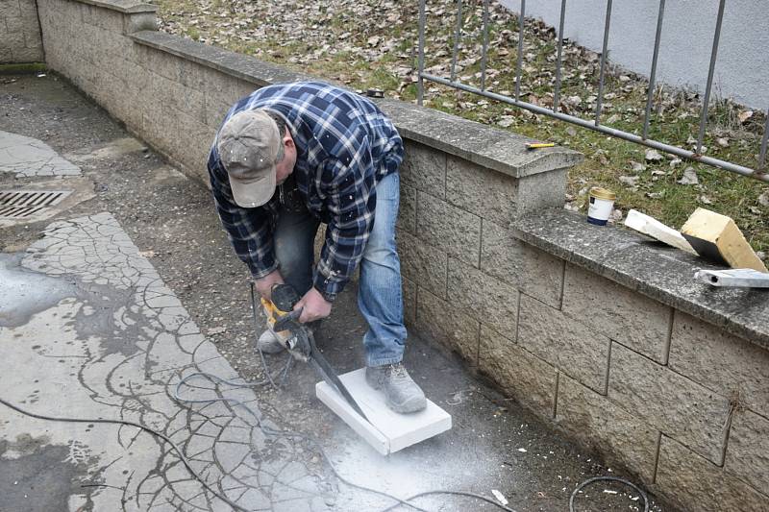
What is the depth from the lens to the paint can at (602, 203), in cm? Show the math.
Edge pixels: (600, 187), (600, 225)
Physical size parallel to the image plane ≈ 16.4 cm
Size in the image = 225 - 187 = 38 px
Focal length ≈ 770 px
Depth = focal length · physical size / size in the image = 770 · 16.4 / 38 = 332.3 cm
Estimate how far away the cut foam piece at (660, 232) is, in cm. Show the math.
Edge pixels: (623, 221), (697, 254)
Physical size parallel to the image plane ≈ 33.0 cm
Size in the image = √((697 - 623)² + (254 - 221)²) = 81 px
Depth = focal length · physical size / size in the image = 770 · 33.0 / 81 = 313.7 cm
